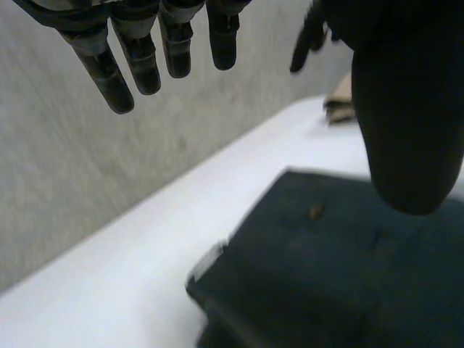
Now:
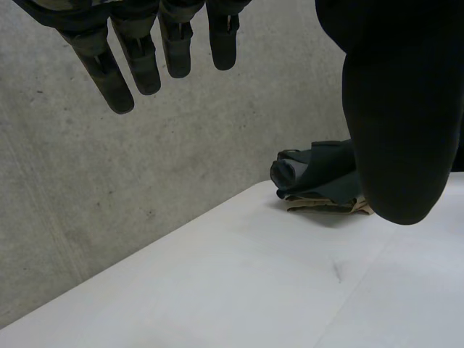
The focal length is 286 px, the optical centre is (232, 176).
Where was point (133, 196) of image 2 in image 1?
[161, 126]
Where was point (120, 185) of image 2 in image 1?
[146, 115]
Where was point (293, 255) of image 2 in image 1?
[342, 168]
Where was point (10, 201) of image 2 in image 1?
[39, 138]
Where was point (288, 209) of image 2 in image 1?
[330, 124]
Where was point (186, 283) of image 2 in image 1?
[226, 205]
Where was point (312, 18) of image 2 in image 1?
out of view
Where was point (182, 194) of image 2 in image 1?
[212, 120]
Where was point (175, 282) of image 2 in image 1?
[214, 205]
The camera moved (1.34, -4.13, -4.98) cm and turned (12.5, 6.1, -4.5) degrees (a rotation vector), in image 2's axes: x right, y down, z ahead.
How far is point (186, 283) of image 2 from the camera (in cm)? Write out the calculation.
In image 1: (226, 205)
Lens distortion: small
With the camera's turn undone = (226, 205) rotated by (-12.5, -6.1, 4.5) degrees = (189, 269)
Shift in y = 269 - 283 = -14 px
Pixels from centre = 269 - 176 = 93 px
Depth = (focal length * move down - pixels from centre * move ahead) / shift = (286 * (-4.13) - 93 * (-4.98)) / (-14) = (-1181.18 - (-463.14)) / (-14) = -718.04 / (-14) = 51.3 cm
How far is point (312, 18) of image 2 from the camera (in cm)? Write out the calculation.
In image 1: out of view, so can't triangulate
Depth ~ 130.9 cm
